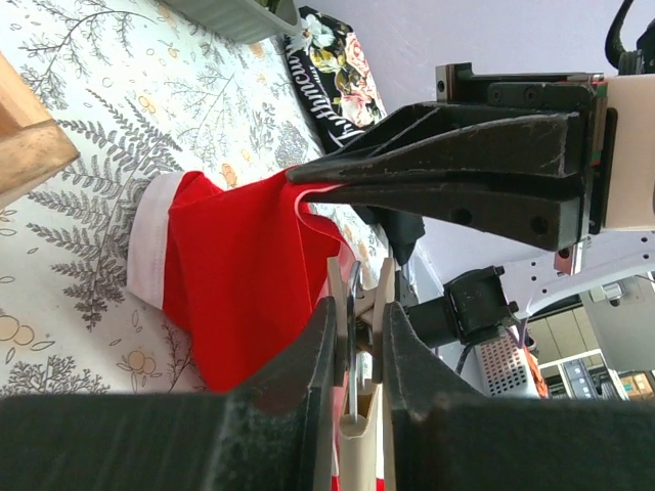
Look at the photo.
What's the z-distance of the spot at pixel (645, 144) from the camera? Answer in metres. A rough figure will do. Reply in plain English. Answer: Its depth is about 0.14 m.
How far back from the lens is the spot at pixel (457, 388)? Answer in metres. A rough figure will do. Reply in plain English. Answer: I'd say 0.07 m.
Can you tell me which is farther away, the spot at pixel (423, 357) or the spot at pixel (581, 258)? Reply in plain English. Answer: It would be the spot at pixel (581, 258).
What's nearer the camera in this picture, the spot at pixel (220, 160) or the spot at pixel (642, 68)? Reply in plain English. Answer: The spot at pixel (642, 68) is closer.
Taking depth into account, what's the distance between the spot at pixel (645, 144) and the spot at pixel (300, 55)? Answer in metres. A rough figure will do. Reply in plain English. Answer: Best guess: 0.51 m.
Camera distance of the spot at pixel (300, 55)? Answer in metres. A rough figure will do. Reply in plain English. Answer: 0.59 m from the camera.
